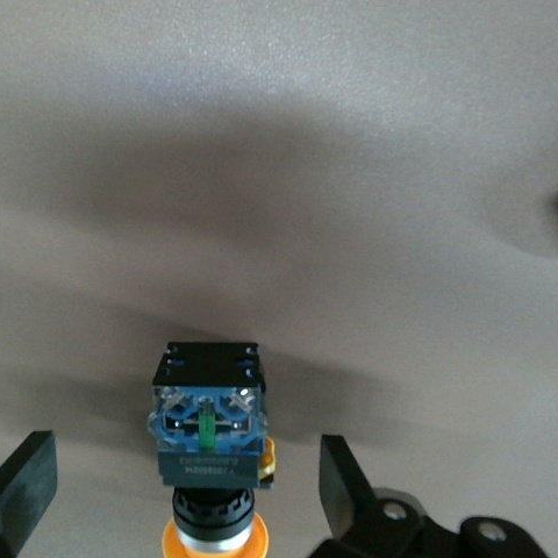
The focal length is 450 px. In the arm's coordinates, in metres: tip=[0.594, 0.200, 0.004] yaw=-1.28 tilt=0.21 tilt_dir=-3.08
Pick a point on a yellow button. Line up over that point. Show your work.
Yellow button: pixel (207, 455)
Going straight down, the gripper lands at: (191, 444)
Offset right in the picture ≈ 0.008 m
Offset up in the picture ≈ 0.011 m (as if seen from straight overhead; perspective puts the point's pixel below the landing spot)
Picture right, in the arm's axes = (cos(yaw), sin(yaw)) = (cos(-1.28), sin(-1.28)) = (0.287, -0.958)
Picture up, in the arm's axes = (-sin(yaw), cos(yaw)) = (0.958, 0.287)
Move = offset right · picture right + offset up · picture up = 0.008 · (0.287, -0.958) + 0.011 · (0.958, 0.287) = (0.013, -0.005) m
Goal = tip + move = (0.594, 0.200) + (0.013, -0.005) = (0.607, 0.195) m
Length of the move = √(0.013² + (-0.005)²) = 0.014 m
Lined up before the move (within 0.02 m)? 0.014 < 0.02, so yes
